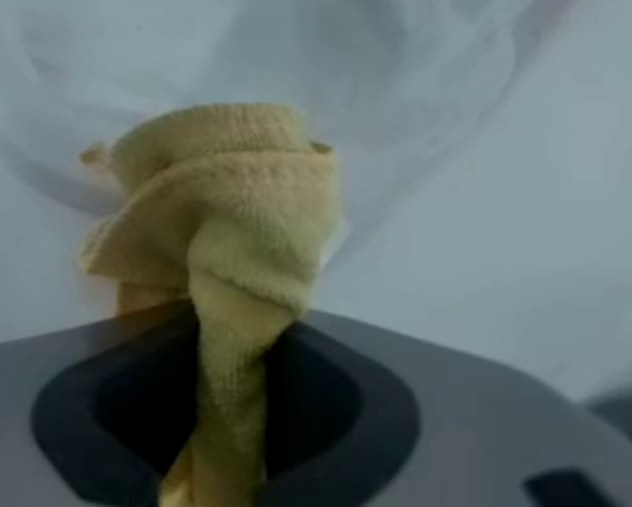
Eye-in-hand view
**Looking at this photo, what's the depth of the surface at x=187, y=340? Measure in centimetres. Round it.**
9 centimetres.

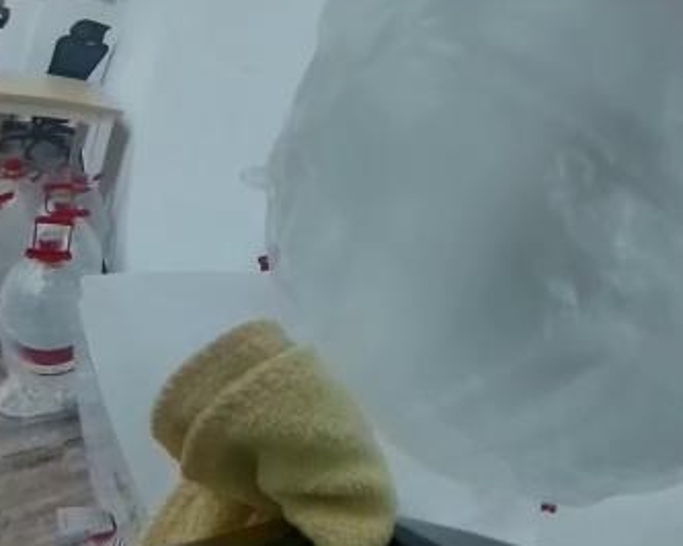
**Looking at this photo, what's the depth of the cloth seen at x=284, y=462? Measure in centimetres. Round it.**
7 centimetres.

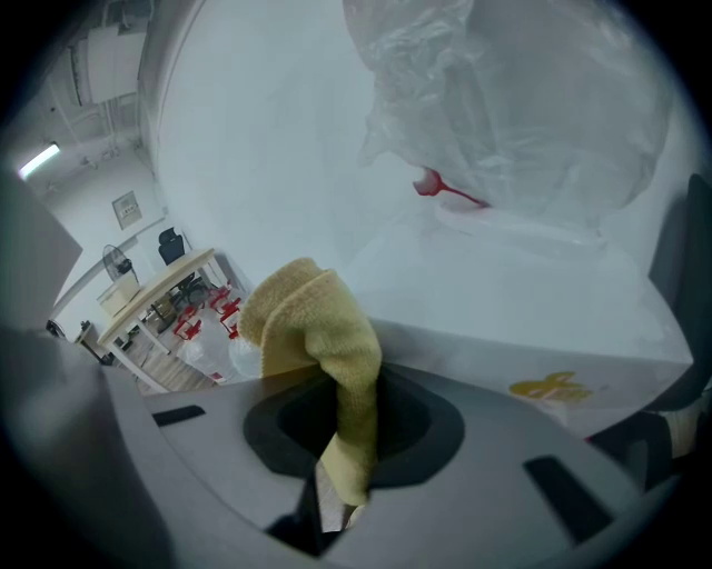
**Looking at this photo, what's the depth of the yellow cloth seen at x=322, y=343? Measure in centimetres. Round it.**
8 centimetres.

